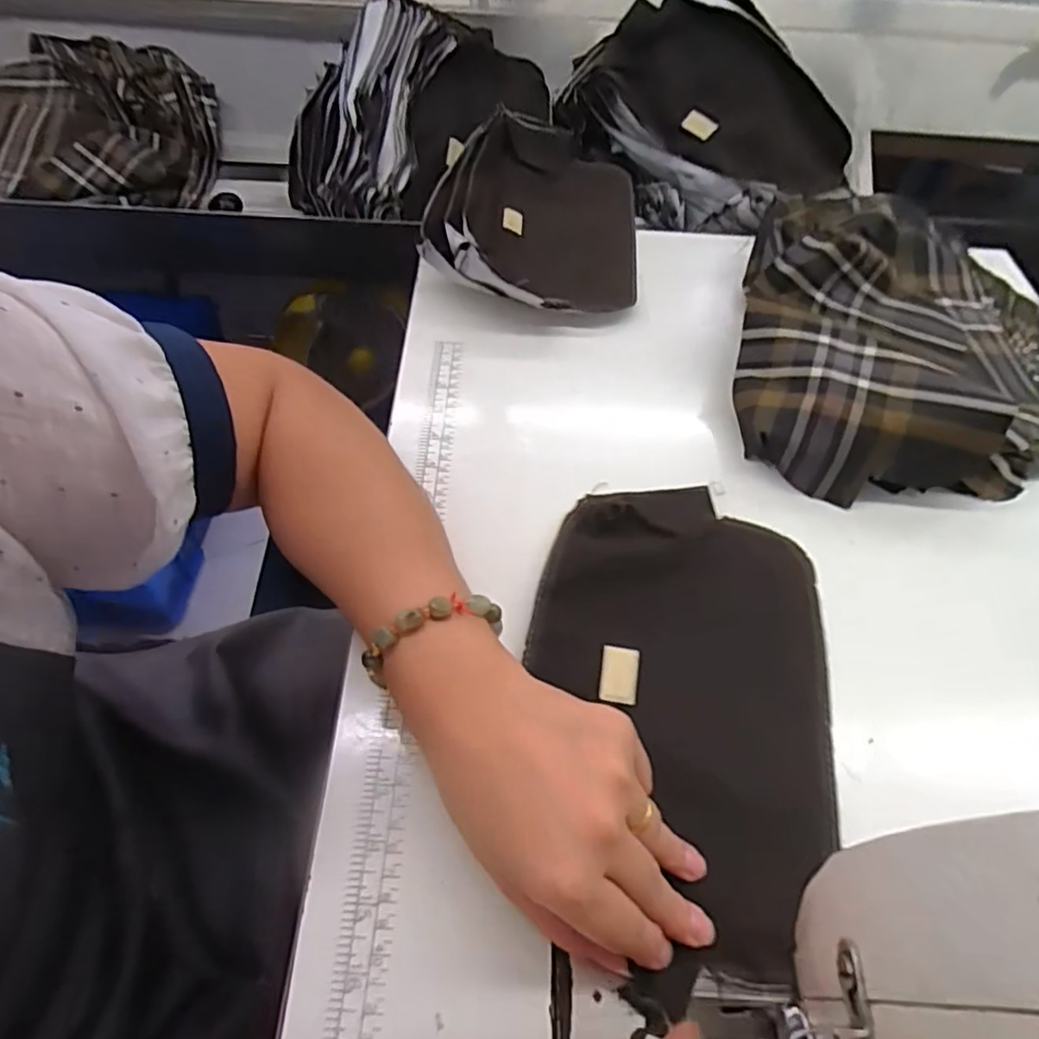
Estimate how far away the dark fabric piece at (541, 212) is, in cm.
55.3
